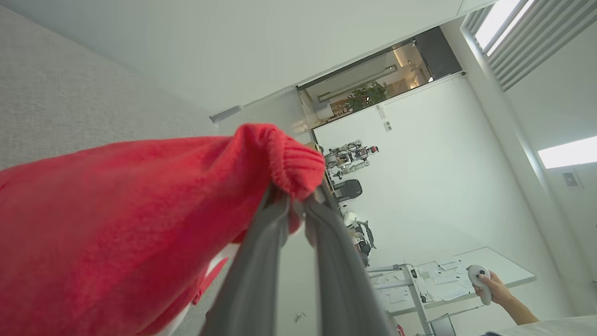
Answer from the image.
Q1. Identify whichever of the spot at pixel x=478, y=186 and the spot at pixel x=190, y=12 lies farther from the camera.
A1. The spot at pixel x=478, y=186.

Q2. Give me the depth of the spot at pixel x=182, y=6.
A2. 58.9 cm.

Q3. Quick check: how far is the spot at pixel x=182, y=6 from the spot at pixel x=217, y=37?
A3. 13.8 cm.

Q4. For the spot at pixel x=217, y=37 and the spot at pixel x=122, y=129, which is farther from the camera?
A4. The spot at pixel x=217, y=37.

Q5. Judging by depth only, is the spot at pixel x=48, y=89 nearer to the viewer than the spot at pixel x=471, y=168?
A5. Yep.

